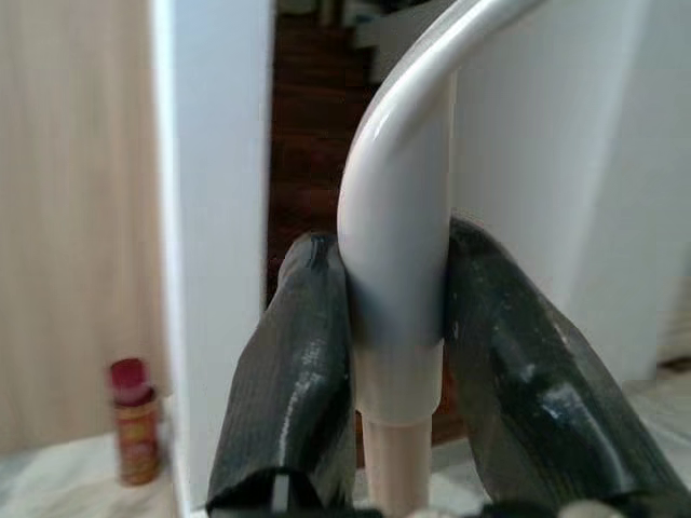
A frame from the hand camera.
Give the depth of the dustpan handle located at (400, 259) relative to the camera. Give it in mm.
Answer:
Close to 76 millimeters.
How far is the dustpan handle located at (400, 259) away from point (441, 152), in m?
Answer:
About 0.02 meters apart.
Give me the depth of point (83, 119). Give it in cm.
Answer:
The depth is 89 centimeters.
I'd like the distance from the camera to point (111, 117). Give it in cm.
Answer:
Roughly 91 centimeters from the viewpoint.
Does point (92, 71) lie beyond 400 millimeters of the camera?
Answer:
Yes.
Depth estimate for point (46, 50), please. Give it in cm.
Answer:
The depth is 86 centimeters.
